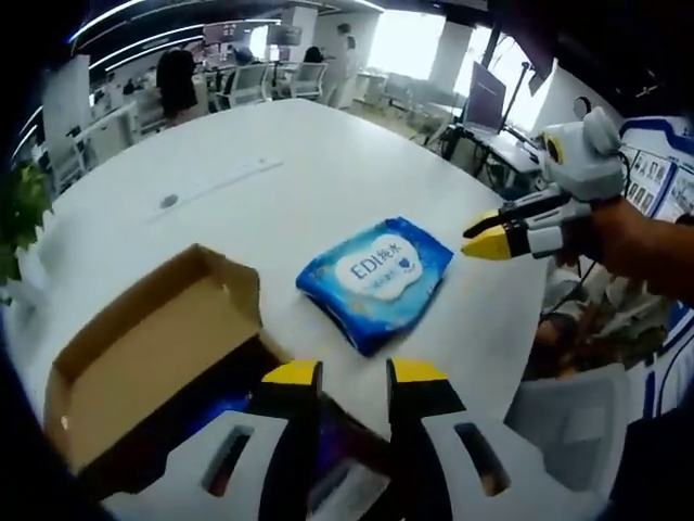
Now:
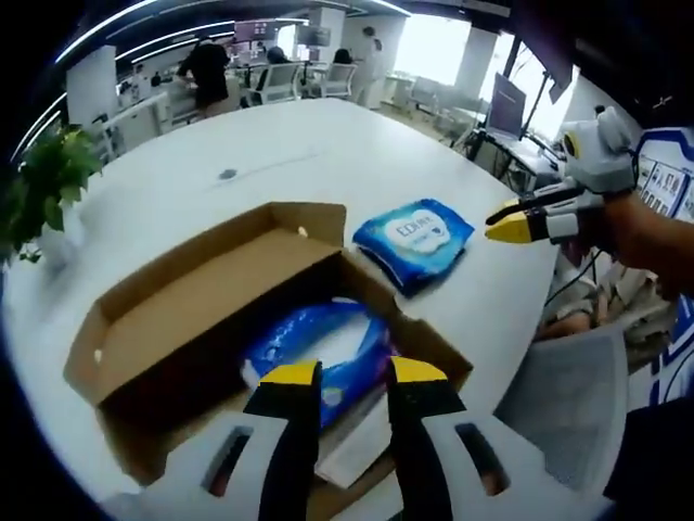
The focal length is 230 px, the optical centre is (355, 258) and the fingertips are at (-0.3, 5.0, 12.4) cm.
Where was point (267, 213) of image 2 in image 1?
[195, 257]
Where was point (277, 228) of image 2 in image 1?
[207, 276]
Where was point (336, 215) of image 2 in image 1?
[251, 282]
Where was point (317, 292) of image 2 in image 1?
[242, 379]
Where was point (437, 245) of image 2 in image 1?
[404, 286]
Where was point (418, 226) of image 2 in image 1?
[379, 261]
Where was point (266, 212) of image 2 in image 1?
[194, 256]
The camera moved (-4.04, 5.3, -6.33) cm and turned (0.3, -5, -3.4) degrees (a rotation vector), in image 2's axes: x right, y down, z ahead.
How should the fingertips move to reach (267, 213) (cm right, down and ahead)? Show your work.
Same point in image 1: (195, 257)
Lens distortion: too large to triangulate
Depth ≈ 29.4 cm
Right of the camera ≈ -12.1 cm
Down from the camera ≈ -6.2 cm
Offset = (right, down, depth) - fingertips = (-12.1, -6.2, 29.4) - (-0.3, 5.0, 12.4) = (-11.8, -11.2, 17.0) cm
Between the fingers? no
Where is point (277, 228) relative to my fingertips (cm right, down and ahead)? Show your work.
Same point in image 1: (207, 276)
Lens distortion: too large to triangulate
Depth ≈ 30.5 cm
Right of the camera ≈ -10.9 cm
Down from the camera ≈ -4.2 cm
Offset = (right, down, depth) - fingertips = (-10.9, -4.2, 30.5) - (-0.3, 5.0, 12.4) = (-10.6, -9.2, 18.1) cm
Between the fingers? no
